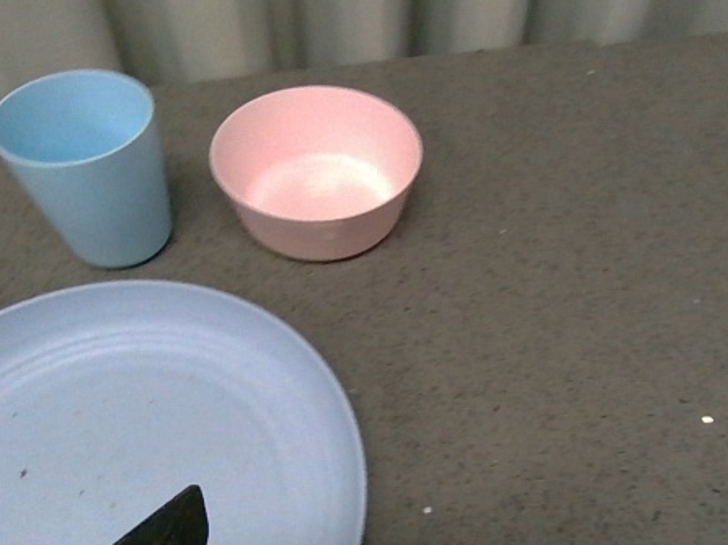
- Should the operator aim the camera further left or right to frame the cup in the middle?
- Left.
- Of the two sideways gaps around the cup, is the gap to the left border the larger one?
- No.
